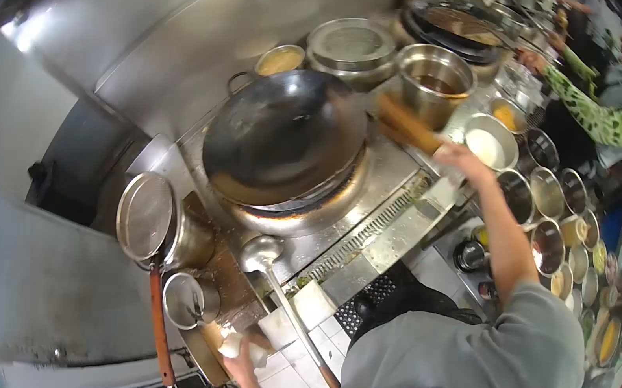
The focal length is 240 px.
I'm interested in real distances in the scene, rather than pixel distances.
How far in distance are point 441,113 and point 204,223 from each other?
80.6 cm

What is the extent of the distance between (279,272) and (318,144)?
1.301ft

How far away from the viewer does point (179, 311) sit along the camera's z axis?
57.4 centimetres

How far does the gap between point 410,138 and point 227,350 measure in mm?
663

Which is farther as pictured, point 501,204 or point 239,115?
point 239,115

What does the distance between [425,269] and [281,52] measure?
1.232 meters

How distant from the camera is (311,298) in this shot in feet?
1.843

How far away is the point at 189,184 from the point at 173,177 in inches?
4.07

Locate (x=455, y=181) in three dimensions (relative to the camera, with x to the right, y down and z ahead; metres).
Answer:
(0.303, -0.031, 0.444)

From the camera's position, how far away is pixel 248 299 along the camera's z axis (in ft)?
1.987

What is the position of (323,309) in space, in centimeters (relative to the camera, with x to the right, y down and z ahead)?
(3.2, 28.2, 54.3)

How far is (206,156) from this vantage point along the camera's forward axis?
607mm

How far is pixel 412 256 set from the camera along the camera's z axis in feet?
4.096

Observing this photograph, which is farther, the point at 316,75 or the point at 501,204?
the point at 316,75

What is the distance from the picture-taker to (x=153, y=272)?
449 millimetres

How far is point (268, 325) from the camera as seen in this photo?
54.8 centimetres

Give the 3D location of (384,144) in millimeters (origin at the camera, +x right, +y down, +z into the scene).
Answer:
(236, -161, 740)

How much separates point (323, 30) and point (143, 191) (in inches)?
31.88

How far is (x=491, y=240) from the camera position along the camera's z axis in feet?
1.123

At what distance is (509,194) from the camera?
54.3 cm

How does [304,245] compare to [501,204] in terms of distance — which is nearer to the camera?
[501,204]
